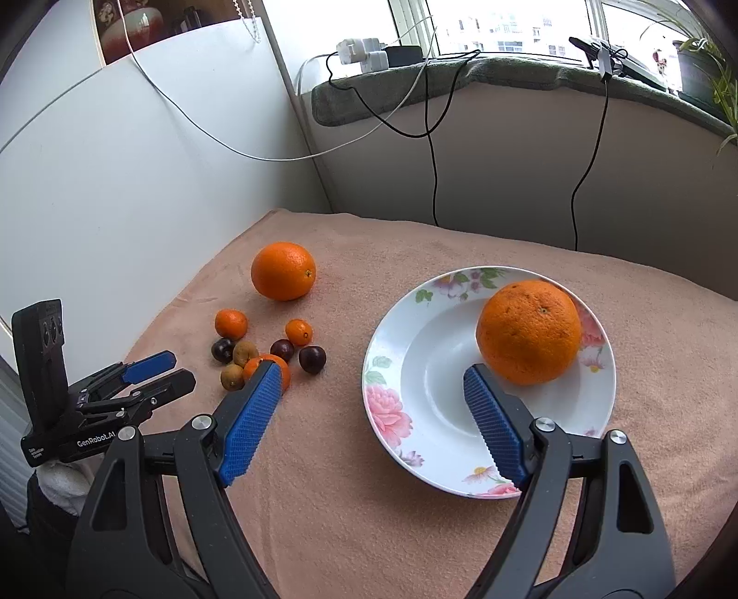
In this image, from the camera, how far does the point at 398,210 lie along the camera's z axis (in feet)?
1.712

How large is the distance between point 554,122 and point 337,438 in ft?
1.411

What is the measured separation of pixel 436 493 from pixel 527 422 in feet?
0.363

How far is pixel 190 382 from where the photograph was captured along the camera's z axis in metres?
0.170

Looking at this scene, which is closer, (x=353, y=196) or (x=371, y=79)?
(x=371, y=79)

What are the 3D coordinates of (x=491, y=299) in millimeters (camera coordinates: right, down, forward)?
(81, 6, 179)

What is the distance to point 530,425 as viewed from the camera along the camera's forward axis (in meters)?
0.071

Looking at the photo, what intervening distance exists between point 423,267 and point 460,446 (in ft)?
0.612

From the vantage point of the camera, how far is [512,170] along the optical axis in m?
0.347

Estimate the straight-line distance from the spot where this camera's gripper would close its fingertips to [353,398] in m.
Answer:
0.097

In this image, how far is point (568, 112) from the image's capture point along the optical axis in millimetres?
244

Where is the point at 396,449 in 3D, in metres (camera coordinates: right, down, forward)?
(0.015, 0.093, 0.147)

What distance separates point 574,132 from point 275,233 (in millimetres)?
470

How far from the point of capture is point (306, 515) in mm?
146

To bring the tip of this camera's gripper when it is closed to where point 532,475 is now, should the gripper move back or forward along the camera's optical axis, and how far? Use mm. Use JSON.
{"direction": "back", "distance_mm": 75}

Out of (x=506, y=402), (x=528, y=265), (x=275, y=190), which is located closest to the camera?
(x=506, y=402)

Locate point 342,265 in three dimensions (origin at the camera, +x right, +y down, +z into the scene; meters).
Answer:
(-0.034, -0.030, 0.330)

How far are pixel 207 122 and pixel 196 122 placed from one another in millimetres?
19

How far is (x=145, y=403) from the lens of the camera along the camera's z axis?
133 millimetres

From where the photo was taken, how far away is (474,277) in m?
0.228

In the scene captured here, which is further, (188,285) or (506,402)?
(188,285)

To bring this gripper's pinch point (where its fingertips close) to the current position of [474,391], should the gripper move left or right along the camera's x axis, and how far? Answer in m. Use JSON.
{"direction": "right", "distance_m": 0.039}

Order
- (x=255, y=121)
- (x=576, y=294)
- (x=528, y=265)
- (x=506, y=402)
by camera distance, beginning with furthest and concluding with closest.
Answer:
1. (x=255, y=121)
2. (x=528, y=265)
3. (x=576, y=294)
4. (x=506, y=402)

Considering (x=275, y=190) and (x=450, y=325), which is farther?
(x=275, y=190)

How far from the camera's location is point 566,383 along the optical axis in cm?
15.6

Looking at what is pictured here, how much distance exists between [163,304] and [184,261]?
77 millimetres

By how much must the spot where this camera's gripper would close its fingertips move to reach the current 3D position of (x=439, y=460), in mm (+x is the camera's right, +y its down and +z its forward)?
(39, 64, 12)
